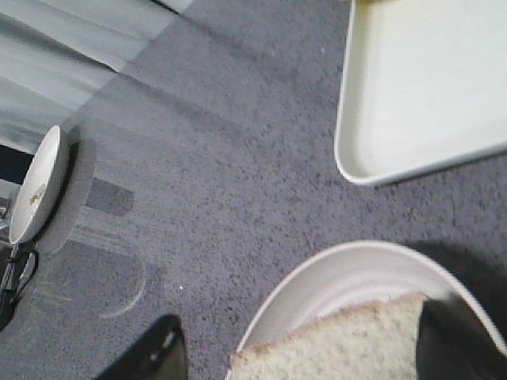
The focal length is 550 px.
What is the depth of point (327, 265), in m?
0.286
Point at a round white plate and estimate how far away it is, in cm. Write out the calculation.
Pixel: (39, 191)
Edge pixels: (18, 242), (63, 133)
Apparent size = √((63 - 18)² + (242 - 133)²) = 118 px
True size ≈ 19.2 cm
Depth = focal length × true size / apparent size = 550 × 19.2 / 118 = 89.5 cm
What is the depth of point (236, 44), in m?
0.539
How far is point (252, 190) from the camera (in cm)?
41.4
